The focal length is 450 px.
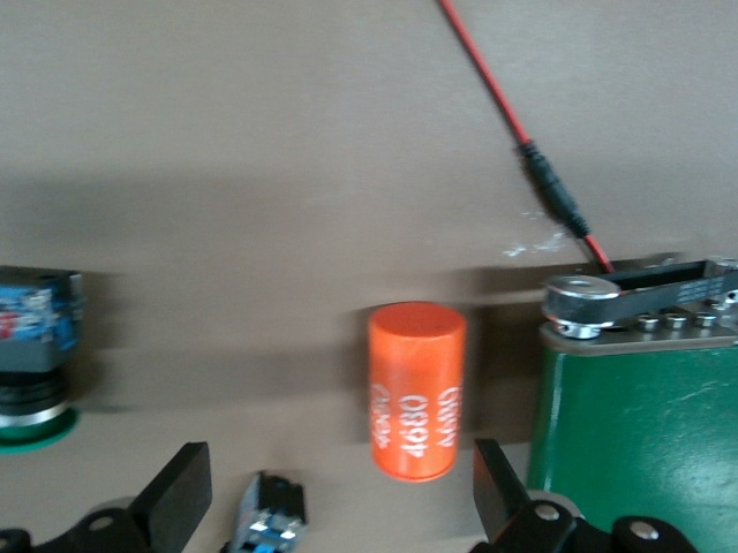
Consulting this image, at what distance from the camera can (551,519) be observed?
0.101m

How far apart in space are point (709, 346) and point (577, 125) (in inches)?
4.67

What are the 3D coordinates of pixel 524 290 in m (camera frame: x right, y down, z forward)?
(0.084, 0.005, 0.246)

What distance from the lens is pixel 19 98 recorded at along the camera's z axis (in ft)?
0.597

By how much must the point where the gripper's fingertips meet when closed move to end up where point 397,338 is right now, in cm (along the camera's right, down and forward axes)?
(2.1, -3.7, 3.7)

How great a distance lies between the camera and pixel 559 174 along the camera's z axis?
0.748 feet

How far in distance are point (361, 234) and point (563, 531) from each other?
0.155 metres

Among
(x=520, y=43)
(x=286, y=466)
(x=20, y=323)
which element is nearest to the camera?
(x=20, y=323)

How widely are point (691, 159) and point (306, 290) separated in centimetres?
21.6

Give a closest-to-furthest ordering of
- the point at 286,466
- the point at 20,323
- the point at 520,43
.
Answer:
1. the point at 20,323
2. the point at 520,43
3. the point at 286,466

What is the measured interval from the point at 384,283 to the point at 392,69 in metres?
0.102

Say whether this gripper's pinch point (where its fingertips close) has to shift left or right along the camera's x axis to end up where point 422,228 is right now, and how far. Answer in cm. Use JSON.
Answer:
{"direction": "right", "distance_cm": 3.6}

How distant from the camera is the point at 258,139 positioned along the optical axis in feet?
0.660

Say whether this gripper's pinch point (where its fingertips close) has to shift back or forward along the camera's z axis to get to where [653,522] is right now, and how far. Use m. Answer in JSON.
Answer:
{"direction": "back", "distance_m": 0.068}

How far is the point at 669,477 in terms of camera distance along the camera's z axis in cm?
21.3

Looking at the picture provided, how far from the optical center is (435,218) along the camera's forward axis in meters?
0.226

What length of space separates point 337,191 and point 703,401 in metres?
0.194

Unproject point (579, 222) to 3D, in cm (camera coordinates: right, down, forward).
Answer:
(10.7, -3.0, 23.0)

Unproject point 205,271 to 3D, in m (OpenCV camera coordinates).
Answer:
(-0.081, -0.005, 0.216)

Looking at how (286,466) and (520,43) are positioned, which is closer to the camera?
(520,43)

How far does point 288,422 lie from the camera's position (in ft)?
0.822

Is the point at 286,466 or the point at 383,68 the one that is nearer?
the point at 383,68

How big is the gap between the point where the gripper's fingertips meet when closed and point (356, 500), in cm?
13.4

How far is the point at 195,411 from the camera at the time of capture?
9.41 inches

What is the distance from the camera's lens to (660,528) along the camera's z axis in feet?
0.312

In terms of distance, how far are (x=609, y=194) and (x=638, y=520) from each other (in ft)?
0.595

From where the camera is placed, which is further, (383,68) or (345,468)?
(345,468)
